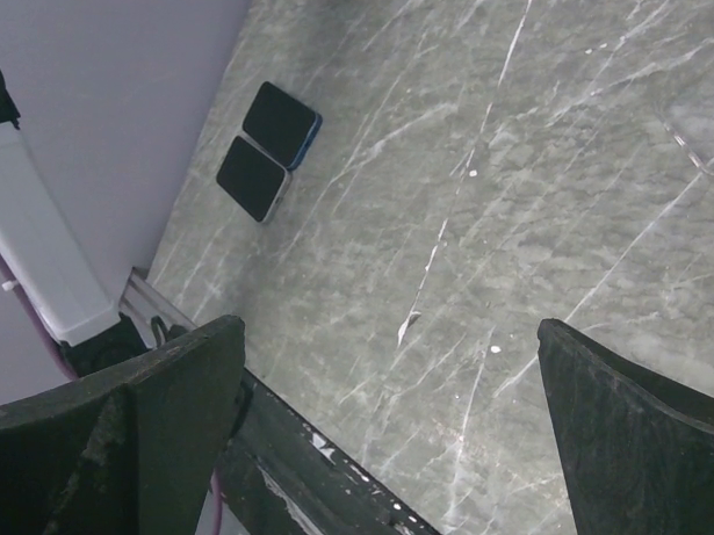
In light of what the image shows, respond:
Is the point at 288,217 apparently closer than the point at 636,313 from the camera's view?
No

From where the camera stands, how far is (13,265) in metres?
0.456

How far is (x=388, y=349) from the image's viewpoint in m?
0.420

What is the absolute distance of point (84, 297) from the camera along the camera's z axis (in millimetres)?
488

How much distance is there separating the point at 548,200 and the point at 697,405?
0.951 feet

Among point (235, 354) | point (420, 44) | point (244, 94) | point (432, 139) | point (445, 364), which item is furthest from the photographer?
point (244, 94)

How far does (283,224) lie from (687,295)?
0.406 m

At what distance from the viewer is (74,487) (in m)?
0.079

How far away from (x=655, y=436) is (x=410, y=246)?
35.7 centimetres

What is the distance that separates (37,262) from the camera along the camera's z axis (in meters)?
0.462

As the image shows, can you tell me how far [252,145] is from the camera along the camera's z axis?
25.29 inches

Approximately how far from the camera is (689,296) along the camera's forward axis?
0.269 m

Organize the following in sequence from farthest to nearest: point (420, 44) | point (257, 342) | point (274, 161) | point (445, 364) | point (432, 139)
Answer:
point (274, 161) → point (257, 342) → point (420, 44) → point (432, 139) → point (445, 364)

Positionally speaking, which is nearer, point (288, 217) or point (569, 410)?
point (569, 410)

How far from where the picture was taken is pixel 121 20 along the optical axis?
0.707 m

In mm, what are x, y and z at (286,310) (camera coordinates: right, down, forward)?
(-71, 44, 528)

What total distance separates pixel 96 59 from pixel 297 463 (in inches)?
23.29

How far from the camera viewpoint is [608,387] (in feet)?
0.297

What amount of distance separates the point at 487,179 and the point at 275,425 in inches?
11.98

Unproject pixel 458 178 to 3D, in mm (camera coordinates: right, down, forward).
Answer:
(84, -74, 409)

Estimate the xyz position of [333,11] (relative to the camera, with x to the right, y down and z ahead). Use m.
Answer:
(-0.027, -0.305, 0.601)

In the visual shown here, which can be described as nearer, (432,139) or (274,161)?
(432,139)

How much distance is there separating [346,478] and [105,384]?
35.8 centimetres
